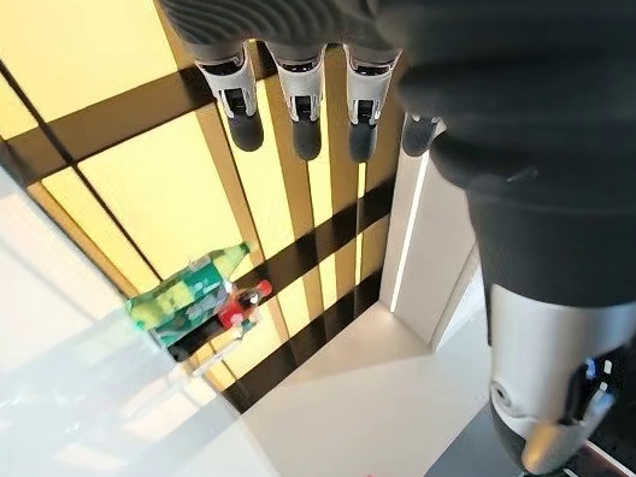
**How far is the spot at pixel (555, 357) from where the picture was taken in inches? A rough figure will do.**
3 inches.

**How far is the spot at pixel (310, 101) from me, looking through this camera in inches? A rough figure will do.**
6 inches.

**camera distance: the spot at pixel (459, 101) less than the spot at pixel (252, 319)?**
Yes.

